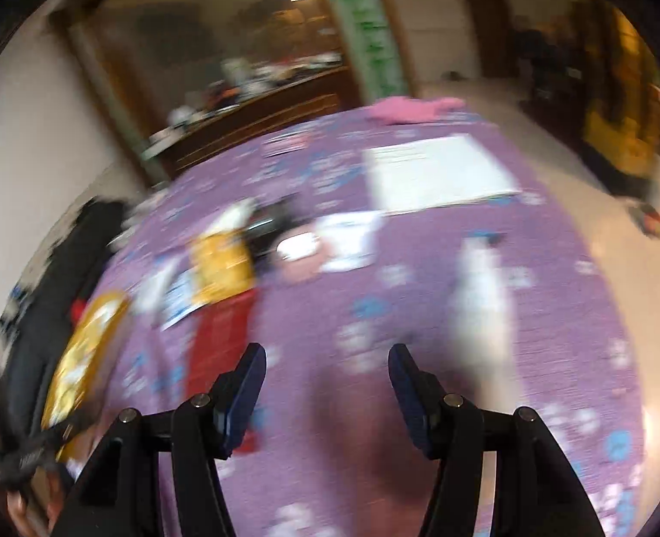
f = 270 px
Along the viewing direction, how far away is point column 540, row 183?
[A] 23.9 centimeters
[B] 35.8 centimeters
A
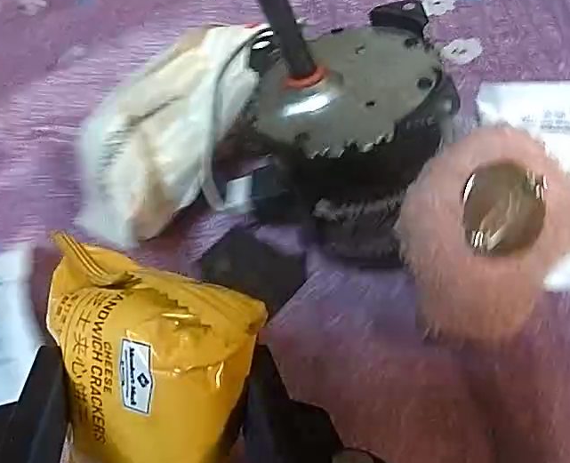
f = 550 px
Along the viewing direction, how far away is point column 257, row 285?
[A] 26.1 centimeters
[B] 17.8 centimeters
B
